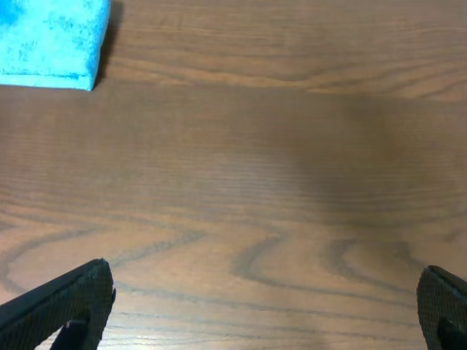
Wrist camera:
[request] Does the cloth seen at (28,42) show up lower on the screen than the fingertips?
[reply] No.
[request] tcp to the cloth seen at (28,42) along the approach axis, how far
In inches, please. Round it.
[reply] 12 in or so.
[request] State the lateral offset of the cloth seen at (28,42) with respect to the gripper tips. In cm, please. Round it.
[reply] Roughly 26 cm to the left.
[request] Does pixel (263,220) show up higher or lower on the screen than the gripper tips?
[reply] In the image, pixel (263,220) appears higher than the gripper tips.
